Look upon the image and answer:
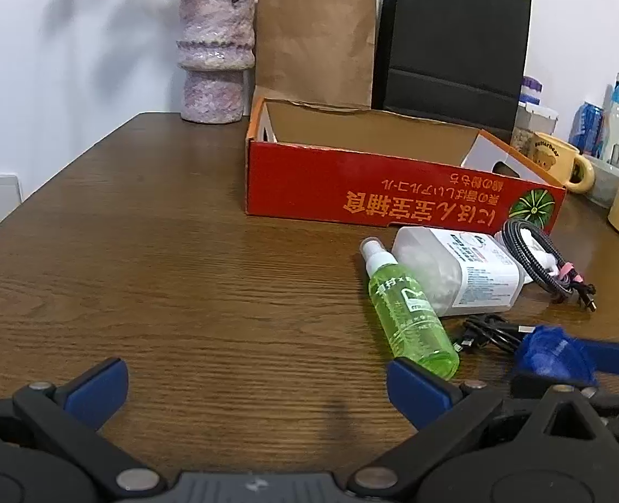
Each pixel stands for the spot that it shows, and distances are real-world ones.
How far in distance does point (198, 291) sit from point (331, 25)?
0.548 metres

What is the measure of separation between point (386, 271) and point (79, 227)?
252mm

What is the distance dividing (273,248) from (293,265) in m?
0.027

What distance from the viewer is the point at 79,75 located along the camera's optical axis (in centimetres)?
67.1

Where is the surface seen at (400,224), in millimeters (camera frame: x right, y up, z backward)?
(88, 26, -387)

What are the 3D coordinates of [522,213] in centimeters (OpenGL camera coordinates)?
(21.7, 3.9, -37.1)

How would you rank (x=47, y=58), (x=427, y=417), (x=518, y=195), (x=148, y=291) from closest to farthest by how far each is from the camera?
(x=427, y=417) → (x=148, y=291) → (x=518, y=195) → (x=47, y=58)

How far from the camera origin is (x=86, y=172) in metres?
0.417

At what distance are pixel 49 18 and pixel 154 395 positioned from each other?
0.815 metres

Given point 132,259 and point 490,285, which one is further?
point 132,259

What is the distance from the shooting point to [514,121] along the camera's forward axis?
646mm

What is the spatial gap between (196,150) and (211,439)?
0.419 m

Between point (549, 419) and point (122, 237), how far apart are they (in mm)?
313

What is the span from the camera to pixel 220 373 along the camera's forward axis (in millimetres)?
204

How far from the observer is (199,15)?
536mm

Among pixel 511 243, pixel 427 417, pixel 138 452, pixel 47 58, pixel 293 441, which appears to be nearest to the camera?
pixel 427 417

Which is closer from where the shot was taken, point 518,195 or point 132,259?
point 132,259

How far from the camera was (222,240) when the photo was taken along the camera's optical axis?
1.047 feet

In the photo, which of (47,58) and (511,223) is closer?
(511,223)

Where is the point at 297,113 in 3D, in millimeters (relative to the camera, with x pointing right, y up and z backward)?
(-13, 186, -528)

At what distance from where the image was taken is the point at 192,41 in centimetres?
55.8

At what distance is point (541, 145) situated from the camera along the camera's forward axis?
2.028ft

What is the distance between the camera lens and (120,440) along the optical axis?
0.512 feet
